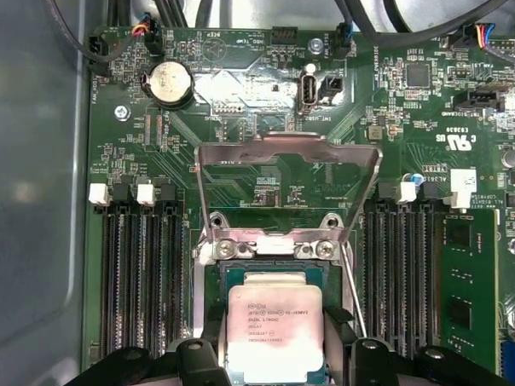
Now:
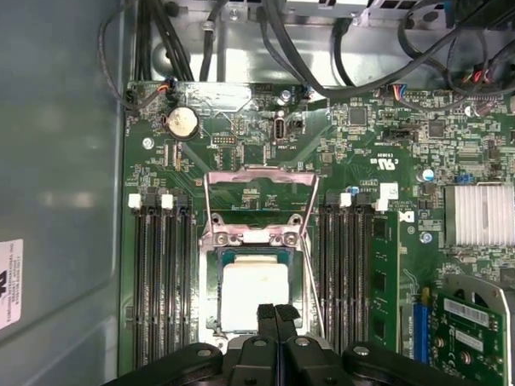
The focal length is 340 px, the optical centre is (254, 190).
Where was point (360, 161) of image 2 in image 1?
[421, 138]
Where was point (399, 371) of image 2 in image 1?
on the gripper
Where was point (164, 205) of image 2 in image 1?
[141, 200]
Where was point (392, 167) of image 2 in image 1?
[467, 147]
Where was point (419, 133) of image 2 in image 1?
[507, 98]
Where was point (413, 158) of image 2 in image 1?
[498, 134]
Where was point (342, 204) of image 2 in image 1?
[402, 199]
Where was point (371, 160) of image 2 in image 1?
[437, 137]
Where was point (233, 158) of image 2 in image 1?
[242, 133]
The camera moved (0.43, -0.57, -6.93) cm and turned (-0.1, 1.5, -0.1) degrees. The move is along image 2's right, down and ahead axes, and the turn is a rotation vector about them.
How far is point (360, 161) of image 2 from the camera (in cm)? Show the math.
In image 1: (421, 138)
Lens distortion: small
Corrected for the turn = (421, 138) rotated by (0.1, -1.5, 0.1) degrees = (410, 138)
Shift in x = 410 - 360 = 50 px
Pixels from centre = 410 - 254 = 156 px
Depth = (focal length * move right - pixels from centre * move ahead) / shift = (340 * 0.43 - 156 * (-6.93)) / 50 = (146.2 - (-1081.08)) / 50 = 1227.28 / 50 = 24.5 cm
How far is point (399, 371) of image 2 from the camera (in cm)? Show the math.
In image 1: it moves with the camera, so can't triangulate
Depth by eye: about 9.5 cm
